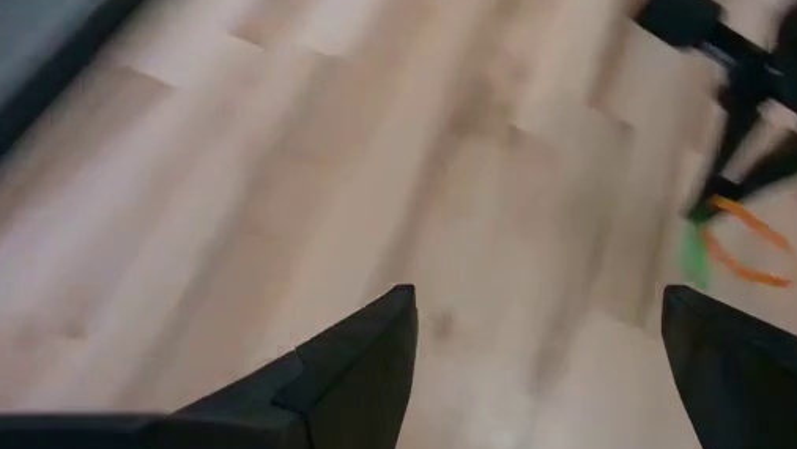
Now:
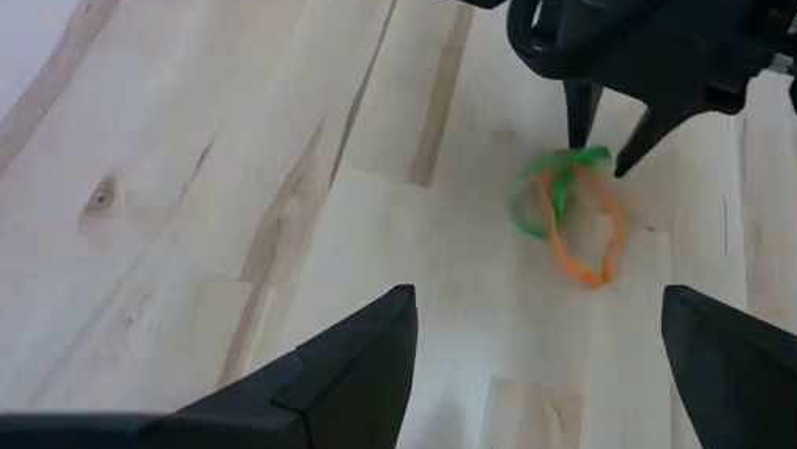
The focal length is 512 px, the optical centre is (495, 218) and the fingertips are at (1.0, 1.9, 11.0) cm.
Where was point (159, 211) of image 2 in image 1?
[478, 337]
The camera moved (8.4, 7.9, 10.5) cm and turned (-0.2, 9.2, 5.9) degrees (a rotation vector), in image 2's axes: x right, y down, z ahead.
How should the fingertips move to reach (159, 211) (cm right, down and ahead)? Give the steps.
Same point in image 1: (478, 337)
Lens distortion: small
Without the rotation = (478, 337) rotated by (0.2, -9.2, -5.9) degrees = (407, 342)
Parallax in x = 407 - 159 = 248 px
Pixels from centre = 407 - 495 = -88 px
Depth = (focal length * move right - pixels from centre * move ahead) / parallax = (512 * 8.4 - (-88) * 10.5) / 248 = (4300.8 - (-924)) / 248 = 5224.8 / 248 = 21.1 cm
Right of the camera: about -14.1 cm
Down from the camera: about -0.3 cm
From the fingertips = (right, down, depth) - fingertips = (-14.1, -0.3, 21.1) - (1.0, 1.9, 11.0) = (-15.1, -2.2, 10.1) cm
If I closed now, would that point be between the fingertips? no
